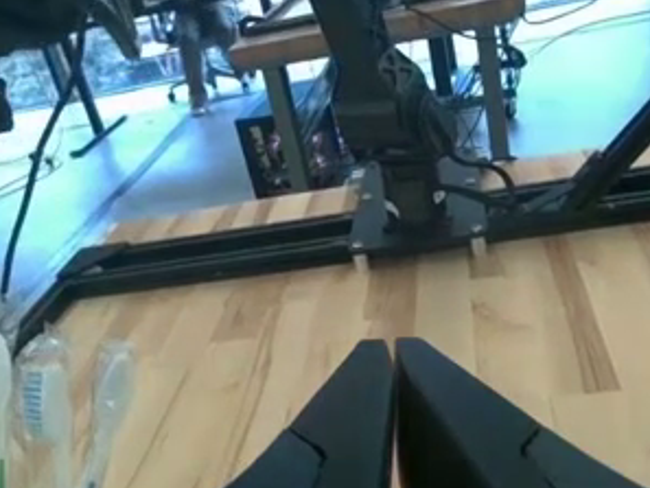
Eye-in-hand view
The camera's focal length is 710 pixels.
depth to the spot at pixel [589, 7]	396.5 centimetres
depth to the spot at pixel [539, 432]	7.3 centimetres
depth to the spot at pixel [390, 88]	57.0 centimetres
